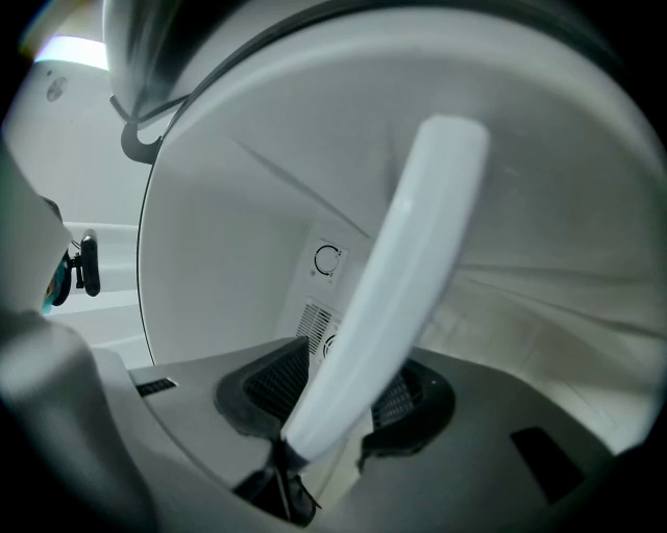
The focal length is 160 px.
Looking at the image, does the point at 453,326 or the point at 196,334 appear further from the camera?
the point at 453,326

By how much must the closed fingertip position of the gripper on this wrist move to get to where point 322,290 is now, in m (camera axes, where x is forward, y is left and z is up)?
(0.128, 0.010, 0.011)

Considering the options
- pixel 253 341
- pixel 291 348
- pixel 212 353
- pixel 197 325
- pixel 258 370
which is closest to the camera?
pixel 258 370

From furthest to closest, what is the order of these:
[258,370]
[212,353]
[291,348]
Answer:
[212,353] → [291,348] → [258,370]

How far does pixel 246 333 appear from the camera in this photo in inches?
7.88

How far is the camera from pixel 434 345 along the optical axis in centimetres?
17.0

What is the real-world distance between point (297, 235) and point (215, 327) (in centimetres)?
16.1

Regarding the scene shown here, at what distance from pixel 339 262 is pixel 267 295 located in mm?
114

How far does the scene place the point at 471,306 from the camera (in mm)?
151

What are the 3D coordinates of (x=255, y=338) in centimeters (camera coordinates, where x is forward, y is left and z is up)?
(22.1, 12.5, -12.1)

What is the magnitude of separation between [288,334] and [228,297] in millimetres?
144

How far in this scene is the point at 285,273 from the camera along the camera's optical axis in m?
0.23

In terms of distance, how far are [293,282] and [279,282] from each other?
0.094 ft

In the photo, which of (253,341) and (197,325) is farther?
(253,341)

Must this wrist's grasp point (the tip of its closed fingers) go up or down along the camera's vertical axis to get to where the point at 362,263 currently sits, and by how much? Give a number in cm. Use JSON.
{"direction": "up", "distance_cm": 5.2}

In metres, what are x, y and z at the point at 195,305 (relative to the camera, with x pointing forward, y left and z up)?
(0.124, 0.138, -0.043)

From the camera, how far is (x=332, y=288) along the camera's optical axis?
0.23 metres

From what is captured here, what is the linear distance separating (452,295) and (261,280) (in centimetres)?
24.2

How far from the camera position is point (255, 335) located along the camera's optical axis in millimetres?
219

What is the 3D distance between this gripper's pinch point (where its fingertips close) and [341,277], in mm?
121

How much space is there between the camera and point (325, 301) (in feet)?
0.76

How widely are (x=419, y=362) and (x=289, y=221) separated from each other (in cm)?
19.7

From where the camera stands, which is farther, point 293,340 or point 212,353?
point 212,353

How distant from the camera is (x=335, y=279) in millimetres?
225

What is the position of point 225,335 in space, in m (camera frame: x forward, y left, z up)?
(0.168, 0.139, -0.094)

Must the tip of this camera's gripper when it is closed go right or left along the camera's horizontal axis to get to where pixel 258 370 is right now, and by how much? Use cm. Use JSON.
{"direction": "left", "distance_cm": 2.7}

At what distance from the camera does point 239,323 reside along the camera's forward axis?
0.18m
